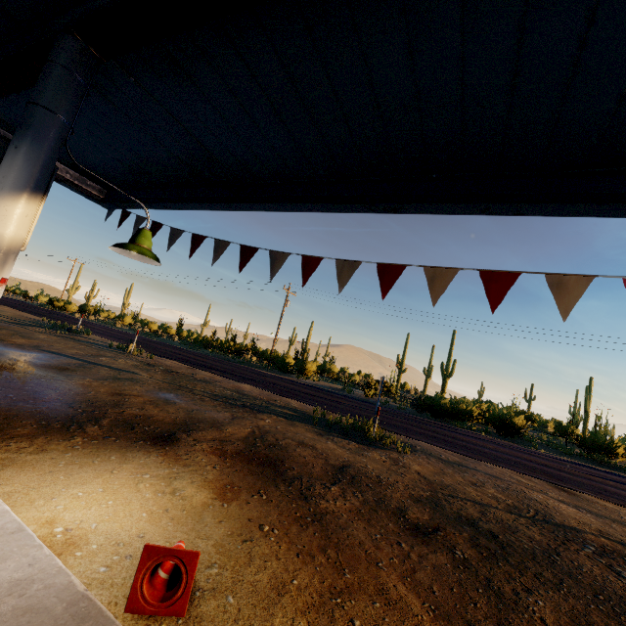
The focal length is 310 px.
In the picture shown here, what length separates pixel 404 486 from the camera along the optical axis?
231 inches

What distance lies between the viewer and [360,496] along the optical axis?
5070 millimetres

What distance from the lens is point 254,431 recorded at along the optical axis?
7.12 metres

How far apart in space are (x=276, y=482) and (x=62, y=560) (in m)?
2.79

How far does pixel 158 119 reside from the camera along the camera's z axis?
143 inches

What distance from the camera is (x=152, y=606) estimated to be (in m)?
2.28

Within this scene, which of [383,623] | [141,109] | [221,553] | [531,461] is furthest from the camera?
[531,461]

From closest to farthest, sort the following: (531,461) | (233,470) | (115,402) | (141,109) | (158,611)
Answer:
(158,611) → (141,109) → (233,470) → (115,402) → (531,461)

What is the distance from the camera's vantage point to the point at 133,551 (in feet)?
9.27

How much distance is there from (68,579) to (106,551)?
0.62 m

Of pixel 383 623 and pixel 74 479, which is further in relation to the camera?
pixel 74 479

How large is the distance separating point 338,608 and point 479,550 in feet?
8.66

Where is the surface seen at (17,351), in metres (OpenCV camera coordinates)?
(-9.17, 1.20, 9.70)

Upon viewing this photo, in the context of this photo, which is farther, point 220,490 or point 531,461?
point 531,461

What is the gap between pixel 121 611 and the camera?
7.34 feet

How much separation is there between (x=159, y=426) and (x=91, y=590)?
3.90 meters

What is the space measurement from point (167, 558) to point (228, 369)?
16687 mm

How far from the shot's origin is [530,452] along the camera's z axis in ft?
47.1

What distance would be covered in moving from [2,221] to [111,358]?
38.4ft

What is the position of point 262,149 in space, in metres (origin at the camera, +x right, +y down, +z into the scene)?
(-0.59, -1.92, 3.67)

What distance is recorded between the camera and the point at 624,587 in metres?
4.09

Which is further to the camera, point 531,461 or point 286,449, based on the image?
point 531,461

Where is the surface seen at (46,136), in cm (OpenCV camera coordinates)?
(-207, -137, 244)
